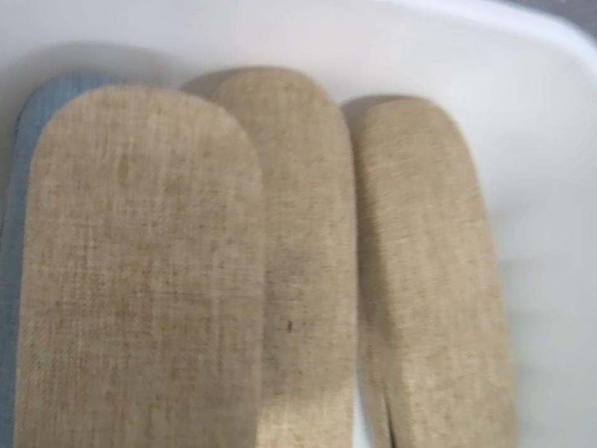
Which one is closer up, the surface at 578,444 or the surface at 168,344? Answer: surface at 168,344
Give the 3D distance separating the tan case at 140,322 and the surface at 560,375. (Unit: mm) Just the number. Answer: 184
In this picture, how far from the camera is the tan case at 140,322 in mm? Just the number. Answer: 92
Estimate how far from the lens the surface at 41,383 is. (Unit: mm) Just the number. Answer: 79
